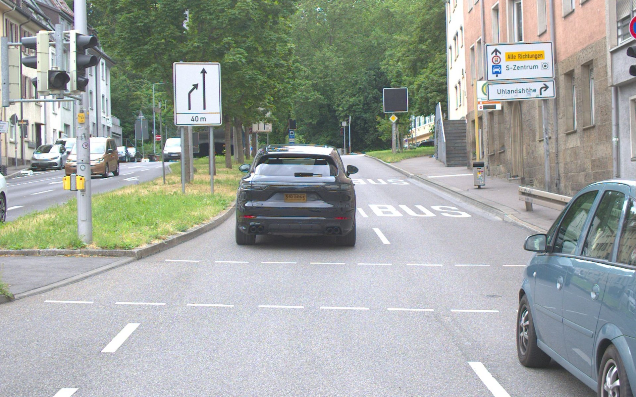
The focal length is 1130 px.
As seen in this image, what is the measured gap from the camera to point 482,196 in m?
30.5

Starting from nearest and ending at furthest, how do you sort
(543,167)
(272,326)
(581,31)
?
1. (272,326)
2. (581,31)
3. (543,167)

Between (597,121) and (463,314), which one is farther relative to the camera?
(597,121)

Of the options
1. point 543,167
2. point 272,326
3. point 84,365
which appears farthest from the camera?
point 543,167

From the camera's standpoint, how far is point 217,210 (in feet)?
76.1

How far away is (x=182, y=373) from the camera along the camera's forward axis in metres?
8.71

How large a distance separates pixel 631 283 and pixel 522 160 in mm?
31033

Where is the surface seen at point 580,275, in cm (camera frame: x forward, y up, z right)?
(783, -55, 182)

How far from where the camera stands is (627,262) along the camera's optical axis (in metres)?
7.42

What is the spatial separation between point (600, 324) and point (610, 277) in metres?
0.30

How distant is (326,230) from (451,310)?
208 inches

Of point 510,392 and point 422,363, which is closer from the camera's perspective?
point 510,392

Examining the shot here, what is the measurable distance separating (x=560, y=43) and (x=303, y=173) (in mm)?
14578

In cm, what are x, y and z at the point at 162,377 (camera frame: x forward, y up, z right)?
(857, -138, -116)

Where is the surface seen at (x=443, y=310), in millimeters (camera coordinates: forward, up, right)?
(12367, -1257, 1388)

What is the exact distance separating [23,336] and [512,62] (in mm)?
21831

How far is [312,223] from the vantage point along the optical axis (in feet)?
57.2

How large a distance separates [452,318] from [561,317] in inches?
148

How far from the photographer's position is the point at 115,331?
34.8 feet

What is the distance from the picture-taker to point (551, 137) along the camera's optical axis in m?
33.0

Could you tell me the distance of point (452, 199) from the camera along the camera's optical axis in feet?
103

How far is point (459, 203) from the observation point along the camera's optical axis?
1192 inches
